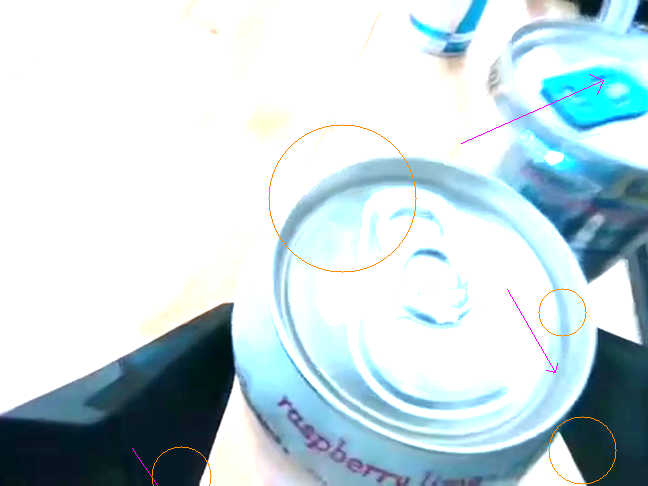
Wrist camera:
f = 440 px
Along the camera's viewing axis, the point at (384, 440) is 0.07 m out.
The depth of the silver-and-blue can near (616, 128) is 0.08 m.
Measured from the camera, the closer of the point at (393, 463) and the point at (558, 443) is the point at (393, 463).
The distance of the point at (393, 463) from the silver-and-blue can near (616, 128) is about 0.08 m.
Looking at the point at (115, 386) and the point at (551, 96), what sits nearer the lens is the point at (115, 386).
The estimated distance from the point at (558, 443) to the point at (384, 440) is 0.15 m.
